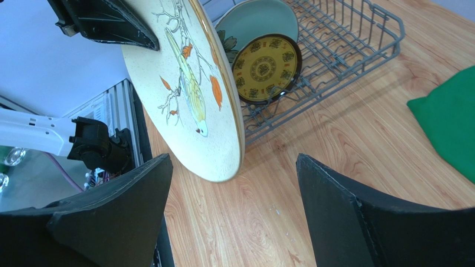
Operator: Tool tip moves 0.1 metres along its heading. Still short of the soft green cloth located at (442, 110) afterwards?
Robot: Yes.
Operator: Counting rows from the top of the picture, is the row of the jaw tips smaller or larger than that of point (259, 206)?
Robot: Smaller.
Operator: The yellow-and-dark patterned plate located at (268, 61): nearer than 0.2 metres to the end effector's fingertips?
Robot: No.
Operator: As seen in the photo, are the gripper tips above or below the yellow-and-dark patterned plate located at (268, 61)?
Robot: Below.
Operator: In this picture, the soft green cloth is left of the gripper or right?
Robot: Right.
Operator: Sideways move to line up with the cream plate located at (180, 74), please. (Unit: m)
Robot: 0.050 metres left.
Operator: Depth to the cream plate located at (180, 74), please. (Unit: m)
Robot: 0.225 metres.
